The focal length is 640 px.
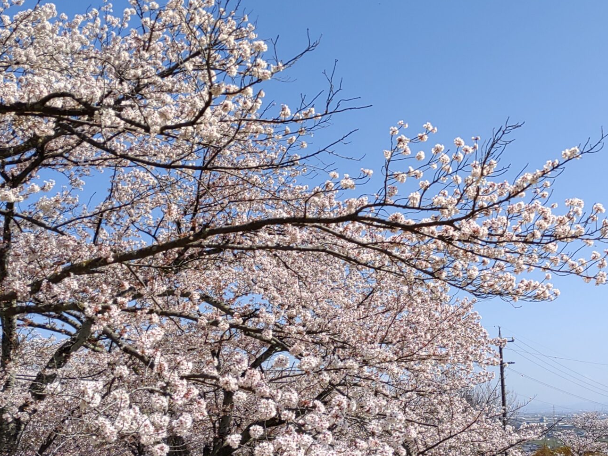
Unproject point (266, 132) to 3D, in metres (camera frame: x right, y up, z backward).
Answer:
(-0.41, 1.09, -7.25)

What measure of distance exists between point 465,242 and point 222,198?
137 inches

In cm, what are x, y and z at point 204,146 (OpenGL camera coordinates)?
(-106, 88, -695)

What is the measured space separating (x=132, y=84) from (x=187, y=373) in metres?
3.74

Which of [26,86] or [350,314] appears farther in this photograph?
[350,314]

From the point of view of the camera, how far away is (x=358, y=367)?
8902mm

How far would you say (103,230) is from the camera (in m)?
9.69

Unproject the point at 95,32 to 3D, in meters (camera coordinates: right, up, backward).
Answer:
(-2.71, 2.56, -8.44)

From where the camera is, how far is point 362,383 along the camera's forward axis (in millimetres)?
9786

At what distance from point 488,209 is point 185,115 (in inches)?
126

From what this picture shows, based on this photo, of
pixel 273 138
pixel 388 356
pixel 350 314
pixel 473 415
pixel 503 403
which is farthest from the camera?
pixel 503 403

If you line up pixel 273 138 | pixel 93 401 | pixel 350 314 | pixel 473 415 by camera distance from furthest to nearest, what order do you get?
pixel 473 415 > pixel 350 314 > pixel 273 138 > pixel 93 401

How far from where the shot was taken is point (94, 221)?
368 inches

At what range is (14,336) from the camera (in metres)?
9.80

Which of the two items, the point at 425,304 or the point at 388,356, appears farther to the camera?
the point at 425,304

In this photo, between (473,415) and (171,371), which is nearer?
(171,371)

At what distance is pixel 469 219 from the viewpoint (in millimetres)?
6289

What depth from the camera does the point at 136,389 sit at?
737cm

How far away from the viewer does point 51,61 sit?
7238 millimetres

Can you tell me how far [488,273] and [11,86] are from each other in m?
5.65

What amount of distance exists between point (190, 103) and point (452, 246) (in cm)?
306

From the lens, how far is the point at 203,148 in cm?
784

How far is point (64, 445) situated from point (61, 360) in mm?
1169
